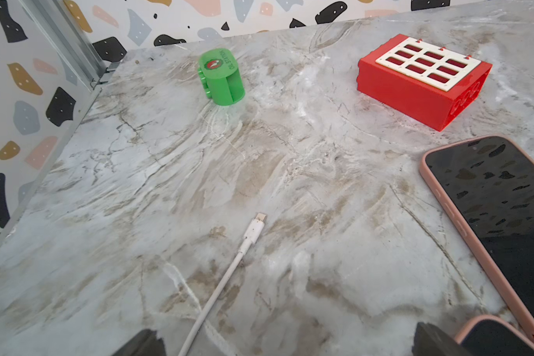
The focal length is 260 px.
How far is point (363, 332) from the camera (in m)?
0.150
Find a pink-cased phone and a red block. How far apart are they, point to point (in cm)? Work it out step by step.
Pink-cased phone: pixel (532, 330), depth ≈ 13.6 cm
Red block: pixel (408, 88), depth ≈ 23.4 cm
Gap across the image ≈ 15.4 cm
Depth gap = 23.4 - 13.6 = 9.8 cm
Distance = sqrt(gap across the image^2 + depth gap^2) = sqrt(15.4^2 + 9.8^2) = 18.3 cm
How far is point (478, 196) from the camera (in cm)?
17.9
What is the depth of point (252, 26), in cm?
39.4
